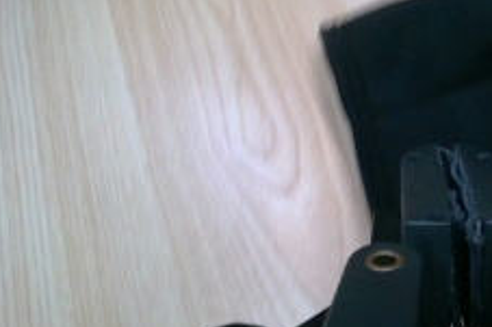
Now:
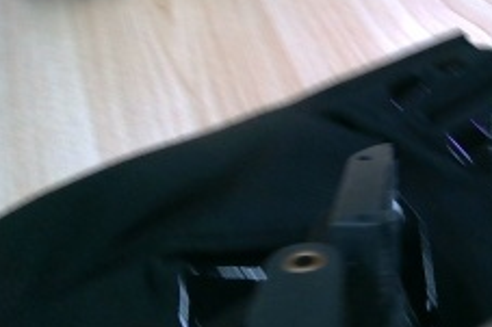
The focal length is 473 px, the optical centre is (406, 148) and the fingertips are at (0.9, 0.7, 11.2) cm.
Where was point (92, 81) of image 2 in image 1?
[119, 12]
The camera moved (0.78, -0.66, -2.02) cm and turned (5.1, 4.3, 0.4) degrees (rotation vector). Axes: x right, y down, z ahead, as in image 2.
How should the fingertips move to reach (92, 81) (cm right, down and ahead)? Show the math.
Match in image 1: (119, 12)
Lens distortion: small
With the camera's turn undone = (119, 12) rotated by (-5.1, -4.3, -0.4) degrees = (74, 53)
Shift in y = 53 - 81 = -28 px
Pixels from centre = 53 - 148 = -95 px
Depth = (focal length * move down - pixels from centre * move ahead) / shift = (473 * (-0.66) - (-95) * (-2.02)) / (-28) = (-312.18 - 191.9) / (-28) = -504.08 / (-28) = 18.0 cm
Right of the camera: about -12.1 cm
Down from the camera: about -2.6 cm
From the fingertips = (right, down, depth) - fingertips = (-12.1, -2.6, 18.0) - (0.9, 0.7, 11.2) = (-13.0, -3.3, 6.8) cm
Between the fingers? no
